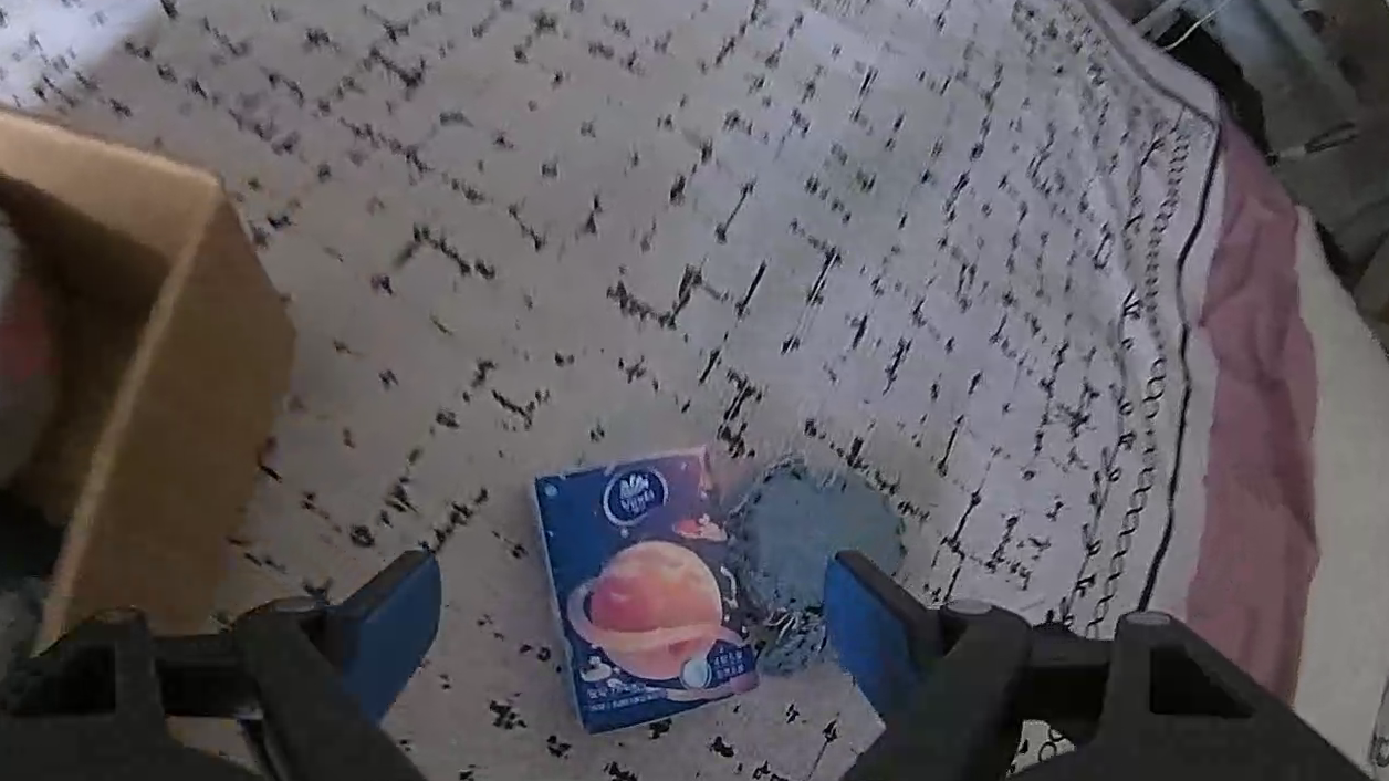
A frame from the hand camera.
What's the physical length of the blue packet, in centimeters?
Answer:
Best guess, 6.8cm.
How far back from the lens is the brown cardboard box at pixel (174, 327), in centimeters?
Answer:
The brown cardboard box at pixel (174, 327) sits about 12.5cm away.
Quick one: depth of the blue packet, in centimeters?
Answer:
Close to 21.2cm.
